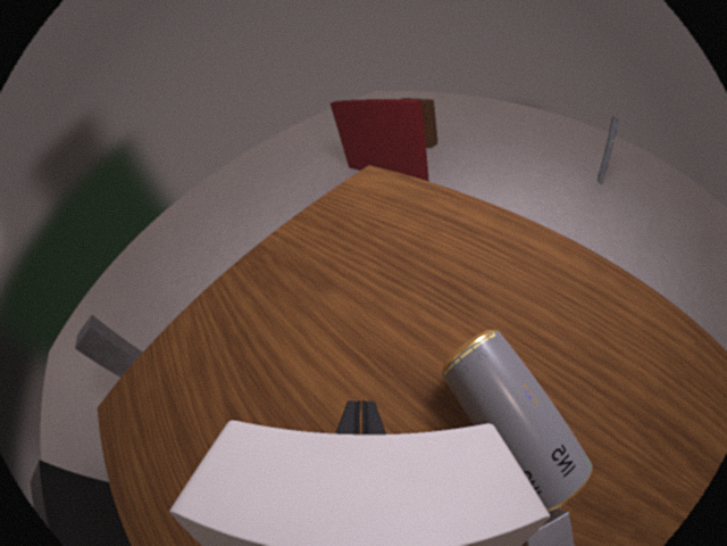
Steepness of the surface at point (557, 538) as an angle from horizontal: 0 degrees
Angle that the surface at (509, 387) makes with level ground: 3 degrees
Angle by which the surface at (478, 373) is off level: 26 degrees
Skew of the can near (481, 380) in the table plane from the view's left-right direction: 66 degrees
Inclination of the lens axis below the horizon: 48 degrees
